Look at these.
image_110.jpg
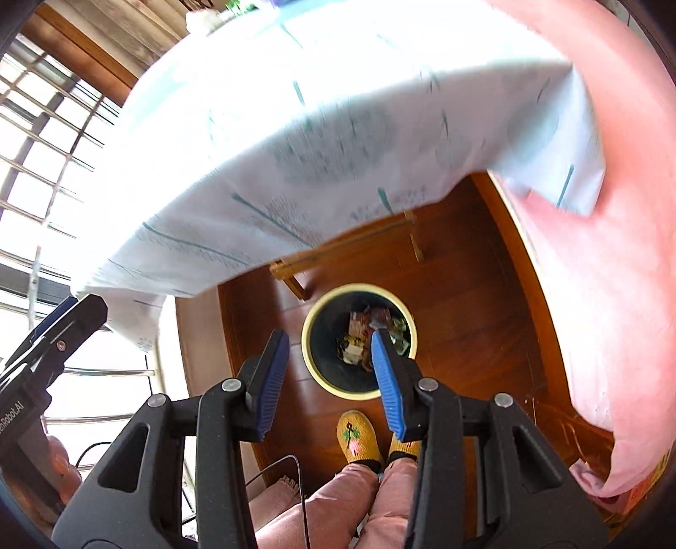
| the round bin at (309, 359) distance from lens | 21 inches |
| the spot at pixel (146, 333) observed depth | 15 inches |
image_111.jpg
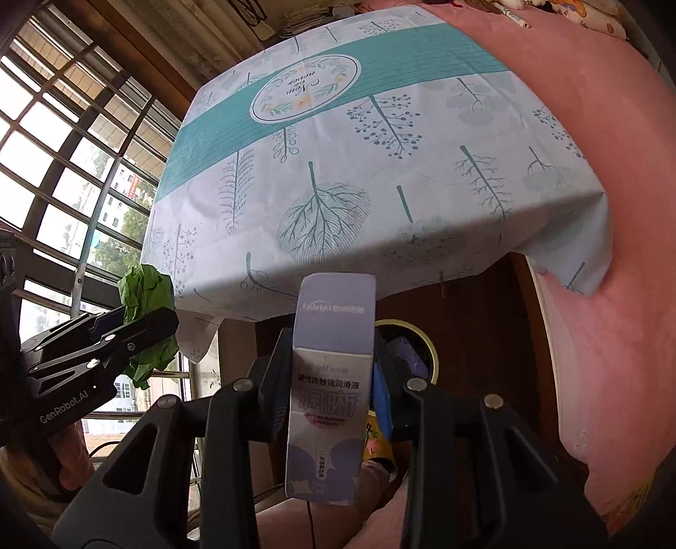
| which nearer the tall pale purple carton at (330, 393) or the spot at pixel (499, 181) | The tall pale purple carton at (330, 393) |
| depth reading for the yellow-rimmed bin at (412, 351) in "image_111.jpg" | 26 inches |
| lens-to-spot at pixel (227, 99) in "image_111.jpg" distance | 18 inches |
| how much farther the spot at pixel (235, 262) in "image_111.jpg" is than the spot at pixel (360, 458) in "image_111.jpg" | 8 inches |
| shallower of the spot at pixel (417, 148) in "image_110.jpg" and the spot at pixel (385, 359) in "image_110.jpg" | The spot at pixel (385, 359) in "image_110.jpg" |
